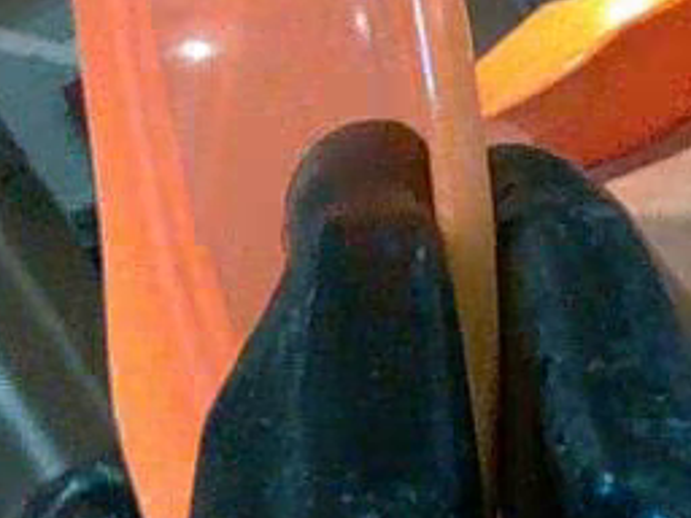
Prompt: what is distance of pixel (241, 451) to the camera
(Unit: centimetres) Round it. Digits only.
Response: 6

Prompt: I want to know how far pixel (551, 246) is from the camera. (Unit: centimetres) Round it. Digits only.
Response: 7

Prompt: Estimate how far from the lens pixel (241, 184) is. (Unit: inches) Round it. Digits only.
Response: 7

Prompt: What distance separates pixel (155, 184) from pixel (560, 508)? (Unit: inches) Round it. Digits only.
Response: 6

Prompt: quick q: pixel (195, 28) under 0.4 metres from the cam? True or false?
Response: True

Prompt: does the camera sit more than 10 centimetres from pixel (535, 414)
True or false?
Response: False

